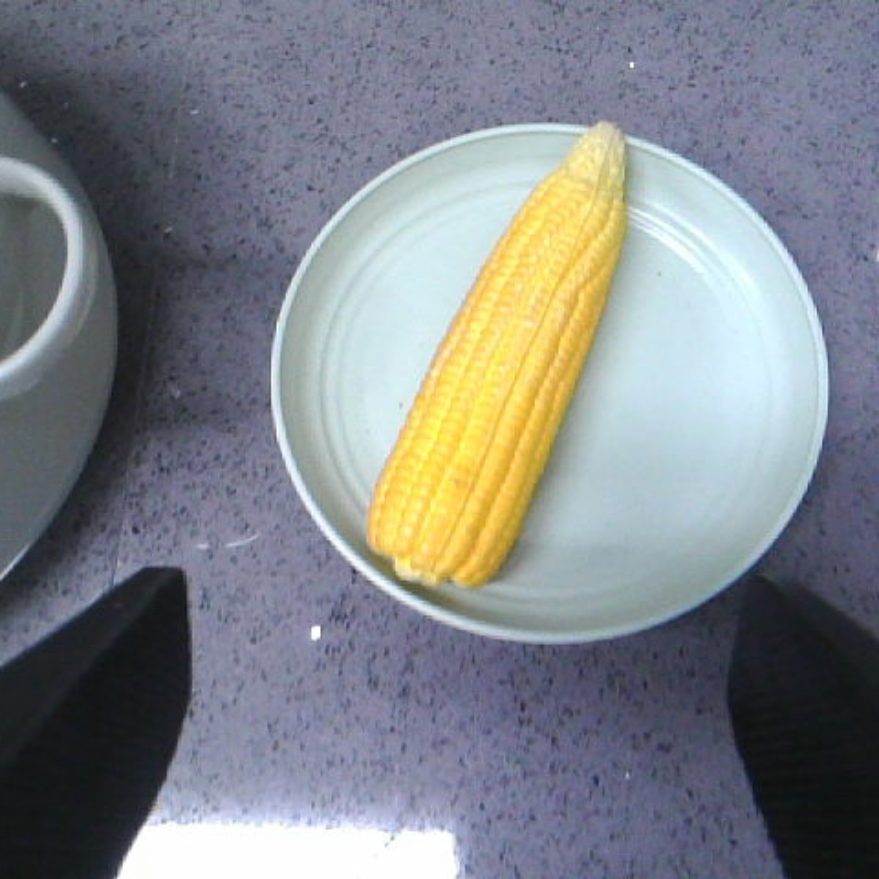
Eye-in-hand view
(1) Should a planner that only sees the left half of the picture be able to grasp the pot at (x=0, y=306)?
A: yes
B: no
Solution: A
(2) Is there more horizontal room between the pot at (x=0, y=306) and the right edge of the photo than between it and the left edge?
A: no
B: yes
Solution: B
